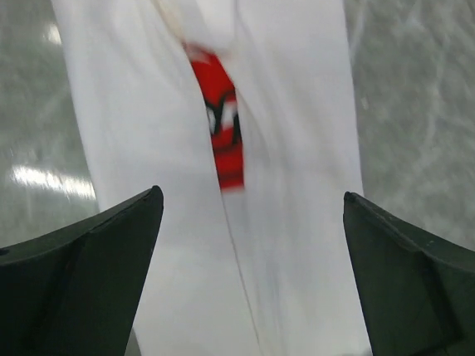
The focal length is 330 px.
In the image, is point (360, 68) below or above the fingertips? above
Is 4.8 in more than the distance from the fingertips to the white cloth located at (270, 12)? no
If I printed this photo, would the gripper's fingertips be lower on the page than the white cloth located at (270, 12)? yes
